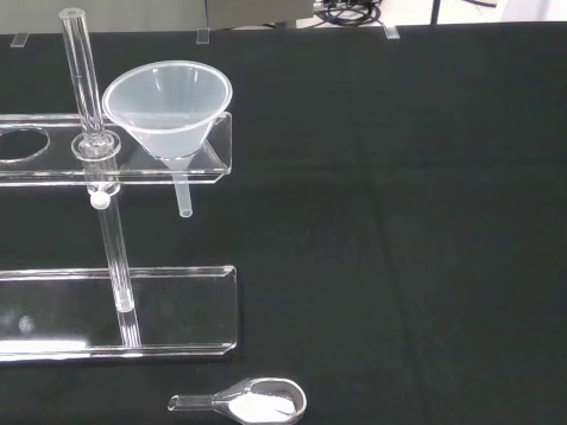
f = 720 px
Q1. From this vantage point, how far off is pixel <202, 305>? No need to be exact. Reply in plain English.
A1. In this image, the depth of pixel <202, 305> is roughly 651 mm.

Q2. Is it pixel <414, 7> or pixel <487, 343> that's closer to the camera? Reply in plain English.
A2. Of pixel <414, 7> and pixel <487, 343>, nearest the camera position is pixel <487, 343>.

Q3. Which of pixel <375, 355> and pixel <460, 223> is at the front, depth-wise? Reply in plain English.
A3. Between pixel <375, 355> and pixel <460, 223>, the lens is nearest to pixel <375, 355>.

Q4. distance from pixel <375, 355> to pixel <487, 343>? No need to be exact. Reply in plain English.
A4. Measured in 3D, the distance from pixel <375, 355> to pixel <487, 343> is 99 mm.

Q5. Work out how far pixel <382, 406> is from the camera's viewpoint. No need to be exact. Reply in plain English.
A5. From where the picture was taken, pixel <382, 406> is about 582 mm away.

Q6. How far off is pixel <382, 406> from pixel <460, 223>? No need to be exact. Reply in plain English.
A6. The distance from pixel <460, 223> to pixel <382, 406> is 242 mm.

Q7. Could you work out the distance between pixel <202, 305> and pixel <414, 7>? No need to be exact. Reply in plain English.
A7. Going straight from pixel <202, 305> to pixel <414, 7> covers 2125 mm.

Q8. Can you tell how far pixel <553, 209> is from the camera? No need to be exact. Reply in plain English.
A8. The depth of pixel <553, 209> is 770 mm.

